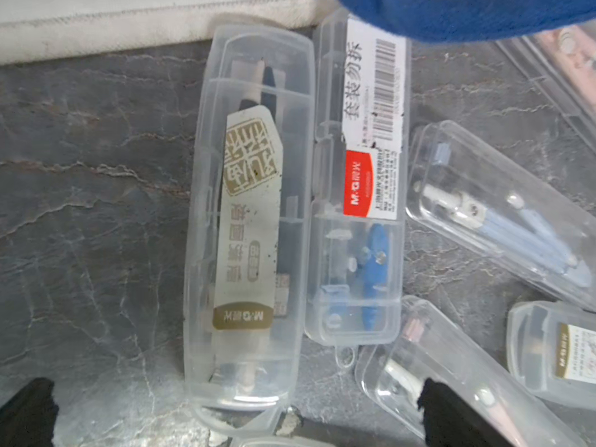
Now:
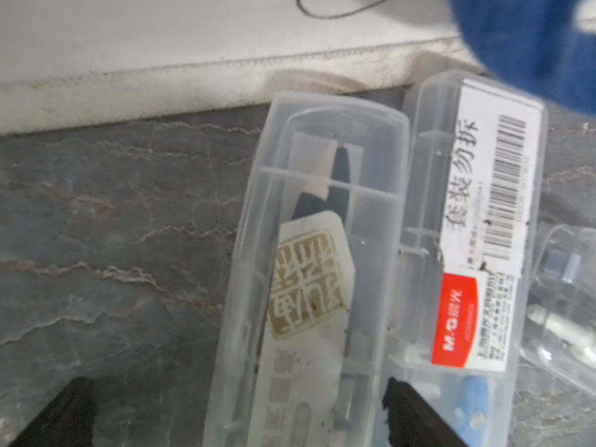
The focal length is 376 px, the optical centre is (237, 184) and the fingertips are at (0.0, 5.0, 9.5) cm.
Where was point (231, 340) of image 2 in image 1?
[198, 202]
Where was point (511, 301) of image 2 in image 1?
[396, 170]
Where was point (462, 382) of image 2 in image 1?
[368, 229]
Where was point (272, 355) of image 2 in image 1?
[228, 208]
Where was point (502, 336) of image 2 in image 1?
[392, 194]
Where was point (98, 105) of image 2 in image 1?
[83, 39]
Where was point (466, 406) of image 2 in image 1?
[372, 246]
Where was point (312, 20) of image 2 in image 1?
out of view
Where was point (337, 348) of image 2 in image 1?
[275, 202]
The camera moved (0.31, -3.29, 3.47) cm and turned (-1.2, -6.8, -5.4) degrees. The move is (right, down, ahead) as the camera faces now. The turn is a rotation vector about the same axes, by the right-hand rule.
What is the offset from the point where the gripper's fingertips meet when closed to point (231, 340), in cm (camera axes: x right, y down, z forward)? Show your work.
In image 1: (198, 202)
Lens distortion: small
Without the rotation = (198, 202) rotated by (1.2, 6.8, 5.4) degrees = (242, 192)
Parallax in y = 192 - 340 = -148 px
Pixels from centre = 192 - 184 = 8 px
Depth = (focal length * move down - pixels from centre * move ahead) / parallax = (376 * (-3.29) - 8 * 3.47) / (-148) = (-1237.04 - 27.76) / (-148) = -1264.8 / (-148) = 8.5 cm
Right of the camera: about -0.1 cm
Down from the camera: about 3.3 cm
From the fingertips = (right, down, depth) - fingertips = (-0.1, 3.3, 8.5) - (0.0, 5.0, 9.5) = (-0.1, -1.7, -1.0) cm
Would closing now pinch that exact spot? no
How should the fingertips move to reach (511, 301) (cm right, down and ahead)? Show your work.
In image 1: (396, 170)
Lens distortion: small
Without the rotation = (396, 170) rotated by (1.2, 6.8, 5.4) degrees = (453, 179)
Parallax in y = 179 - 301 = -122 px
Pixels from centre = 179 - 184 = -5 px
Depth = (focal length * move down - pixels from centre * move ahead) / parallax = (376 * (-3.29) - (-5) * 3.47) / (-122) = (-1237.04 - (-17.35)) / (-122) = -1219.69 / (-122) = 10.0 cm
Right of the camera: about 7.3 cm
Down from the camera: about 2.9 cm
From the fingertips = (right, down, depth) - fingertips = (7.3, 2.9, 10.0) - (0.0, 5.0, 9.5) = (7.3, -2.1, 0.5) cm
Would closing now pinch that exact spot? no
